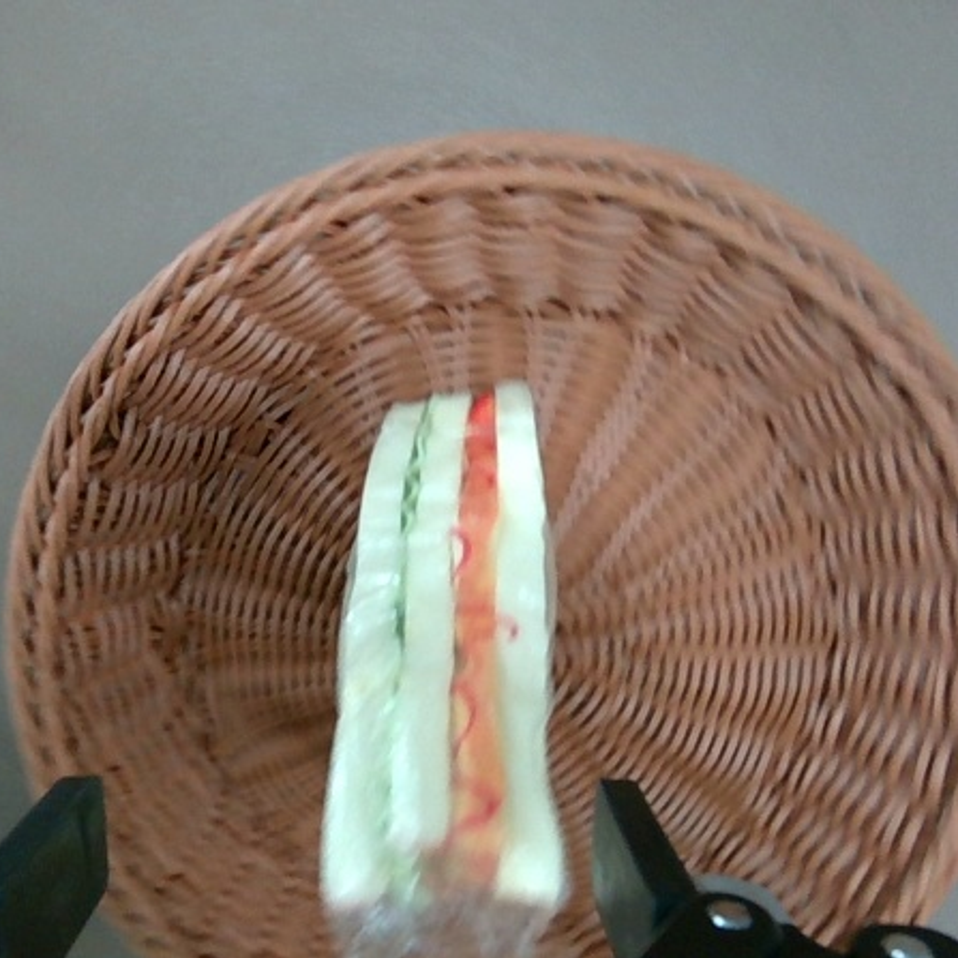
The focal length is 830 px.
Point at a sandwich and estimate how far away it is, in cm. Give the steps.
Location: (442, 663)
Endpoints: (337, 682), (549, 671)
Span in pixels = √((549 − 337)² + (682 − 671)²) = 212 px
Actual span ≈ 5.0 cm
Depth = focal length × actual span ÷ span in pixels = 830 × 5.0 ÷ 212 = 19.6 cm
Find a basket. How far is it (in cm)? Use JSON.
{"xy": [755, 431], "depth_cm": 26.5}
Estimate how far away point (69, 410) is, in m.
0.229
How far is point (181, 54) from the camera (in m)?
0.263
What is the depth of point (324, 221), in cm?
21.9
